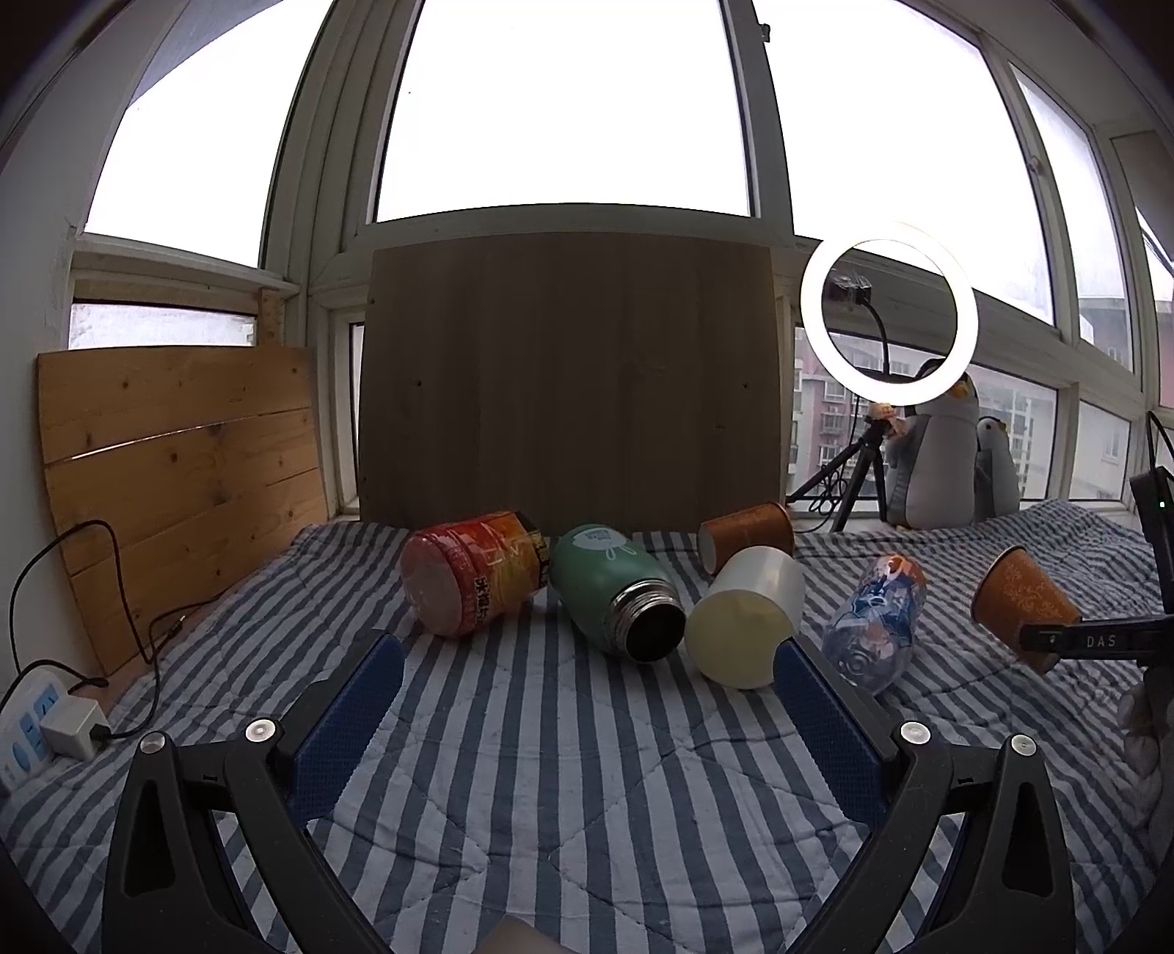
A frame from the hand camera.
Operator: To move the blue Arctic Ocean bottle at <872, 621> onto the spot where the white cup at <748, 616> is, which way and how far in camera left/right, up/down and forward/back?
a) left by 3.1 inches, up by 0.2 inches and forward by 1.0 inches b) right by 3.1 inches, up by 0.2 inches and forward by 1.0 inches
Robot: a
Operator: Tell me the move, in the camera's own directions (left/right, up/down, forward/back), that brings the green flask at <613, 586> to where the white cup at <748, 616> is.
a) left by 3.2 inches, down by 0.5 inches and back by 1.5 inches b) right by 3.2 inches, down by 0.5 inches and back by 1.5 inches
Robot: b
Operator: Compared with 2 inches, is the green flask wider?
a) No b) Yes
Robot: b
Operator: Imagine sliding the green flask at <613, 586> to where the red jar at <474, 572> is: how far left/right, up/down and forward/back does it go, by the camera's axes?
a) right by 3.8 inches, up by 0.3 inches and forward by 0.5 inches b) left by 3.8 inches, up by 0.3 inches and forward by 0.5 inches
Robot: b
